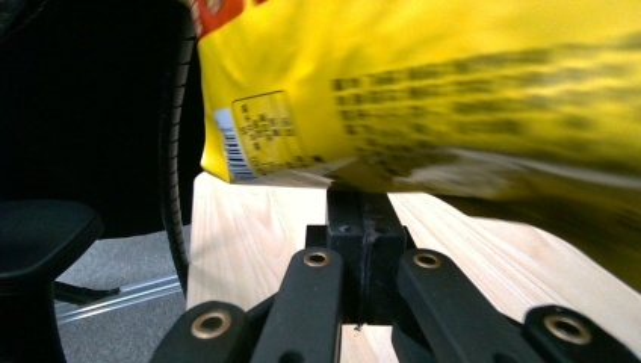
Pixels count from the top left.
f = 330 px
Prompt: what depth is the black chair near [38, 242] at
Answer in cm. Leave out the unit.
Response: 22.3

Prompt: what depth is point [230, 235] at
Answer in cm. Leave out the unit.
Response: 29.0

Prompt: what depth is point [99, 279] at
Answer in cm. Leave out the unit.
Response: 118.6

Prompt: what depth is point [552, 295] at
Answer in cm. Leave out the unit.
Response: 20.0

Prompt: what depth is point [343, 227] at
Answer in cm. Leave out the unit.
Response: 8.0

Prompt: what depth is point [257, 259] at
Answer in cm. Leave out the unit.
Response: 26.0

